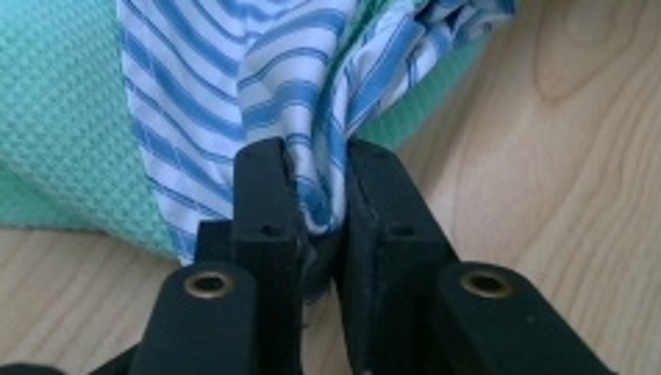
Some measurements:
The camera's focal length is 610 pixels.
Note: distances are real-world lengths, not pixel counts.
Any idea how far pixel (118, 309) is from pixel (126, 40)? approx. 5.8 centimetres
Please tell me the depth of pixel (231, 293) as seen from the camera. approx. 6.9 centimetres
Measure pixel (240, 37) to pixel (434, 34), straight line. approx. 4.6 centimetres
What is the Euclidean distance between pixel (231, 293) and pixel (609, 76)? approx. 12.0 centimetres
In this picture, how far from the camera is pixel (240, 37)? approx. 14.0 centimetres
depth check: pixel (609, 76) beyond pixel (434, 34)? yes
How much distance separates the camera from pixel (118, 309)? approx. 12.8 centimetres
